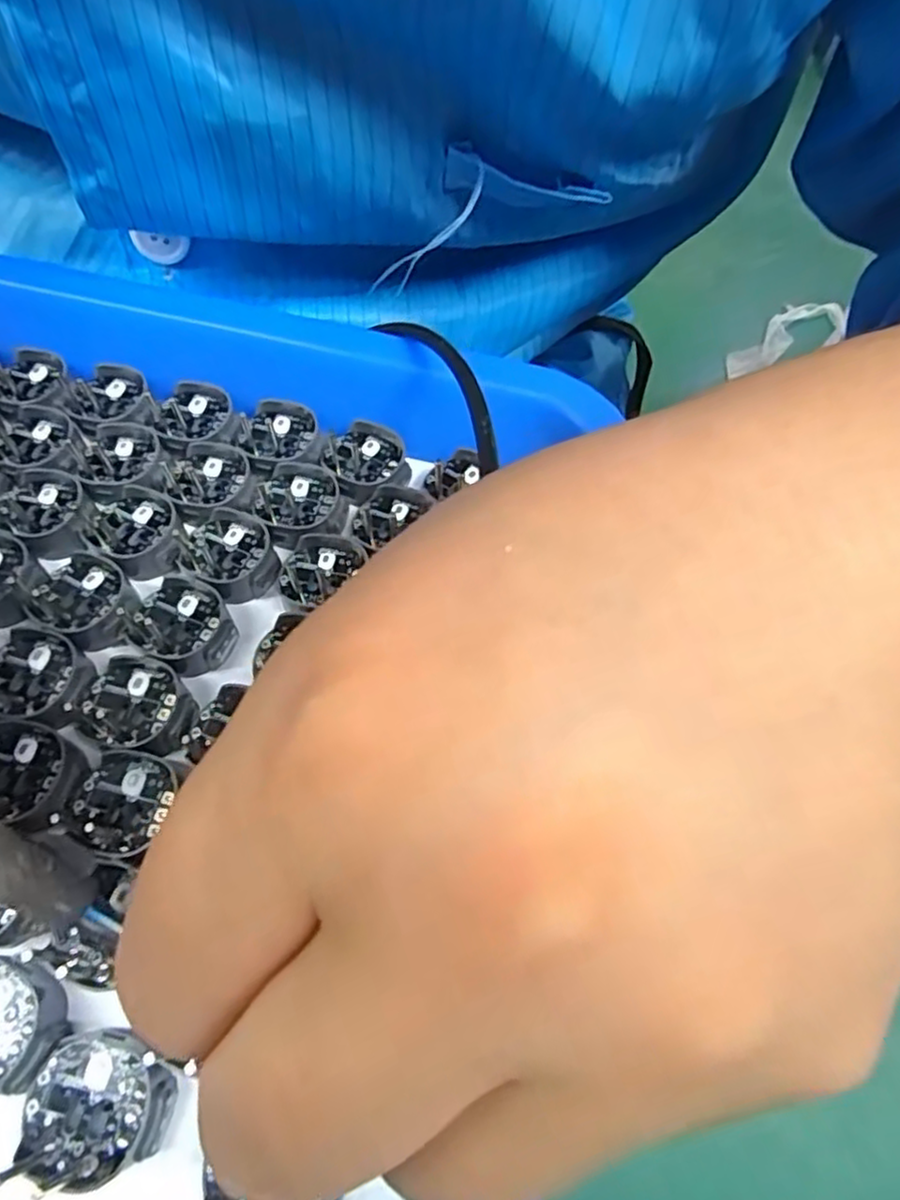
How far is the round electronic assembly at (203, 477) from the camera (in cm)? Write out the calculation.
Edge pixels: (165, 479), (251, 479)
Physical size ≈ 2.8 cm
Apparent size = 251 - 165 = 86 px
Focal length ≈ 680 px
Distance from the camera = focal length × physical size / apparent size = 680 × 2.8 / 86 = 22.1 cm
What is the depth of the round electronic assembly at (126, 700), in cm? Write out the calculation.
Edge pixels: (77, 714), (189, 714)
Physical size ≈ 3.0 cm
Apparent size = 189 - 77 = 112 px
Distance from the camera = focal length × physical size / apparent size = 680 × 3.0 / 112 = 18.2 cm
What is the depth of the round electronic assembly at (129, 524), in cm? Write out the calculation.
Edge pixels: (83, 531), (175, 530)
Physical size ≈ 2.9 cm
Apparent size = √((175 - 83)² + (531 - 530)²) = 92 px
Distance from the camera = focal length × physical size / apparent size = 680 × 2.9 / 92 = 21.4 cm
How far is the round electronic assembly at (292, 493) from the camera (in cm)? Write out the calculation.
Edge pixels: (254, 498), (340, 498)
Physical size ≈ 2.8 cm
Apparent size = 340 - 254 = 86 px
Distance from the camera = focal length × physical size / apparent size = 680 × 2.8 / 86 = 22.1 cm
